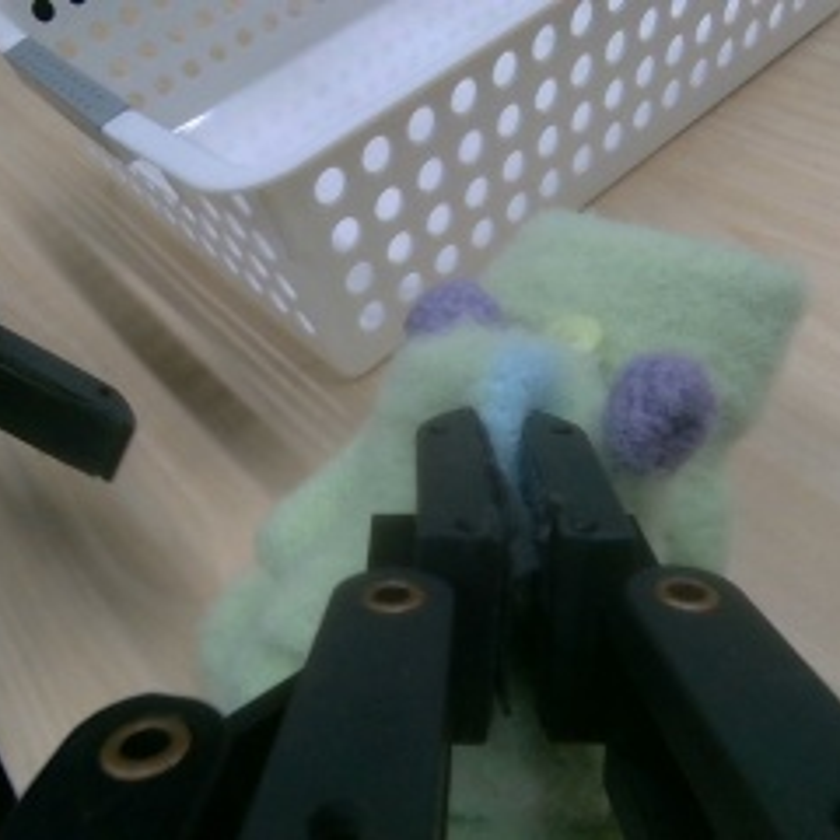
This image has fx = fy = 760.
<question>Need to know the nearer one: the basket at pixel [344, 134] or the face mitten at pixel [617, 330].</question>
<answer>the face mitten</answer>
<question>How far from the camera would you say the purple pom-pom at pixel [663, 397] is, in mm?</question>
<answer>96 mm</answer>
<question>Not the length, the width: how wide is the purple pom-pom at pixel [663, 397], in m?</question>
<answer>0.014 m</answer>
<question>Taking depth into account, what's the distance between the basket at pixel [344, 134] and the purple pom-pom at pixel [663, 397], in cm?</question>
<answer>11.0 cm</answer>
